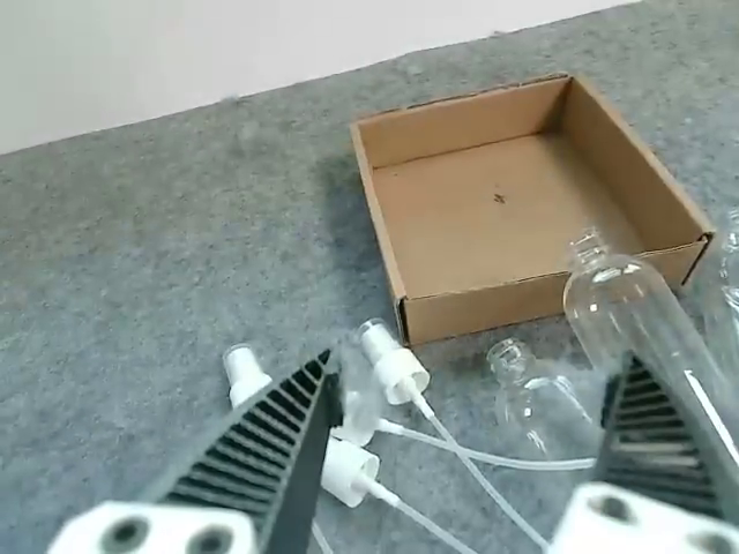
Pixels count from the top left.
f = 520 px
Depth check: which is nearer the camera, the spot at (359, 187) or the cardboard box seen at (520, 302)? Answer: cardboard box seen at (520, 302)
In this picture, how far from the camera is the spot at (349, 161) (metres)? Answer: 0.374
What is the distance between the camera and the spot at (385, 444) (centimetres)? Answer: 23.8
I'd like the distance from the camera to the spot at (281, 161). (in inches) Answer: 15.1
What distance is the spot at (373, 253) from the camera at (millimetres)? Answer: 314
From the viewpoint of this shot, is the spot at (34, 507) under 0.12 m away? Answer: no
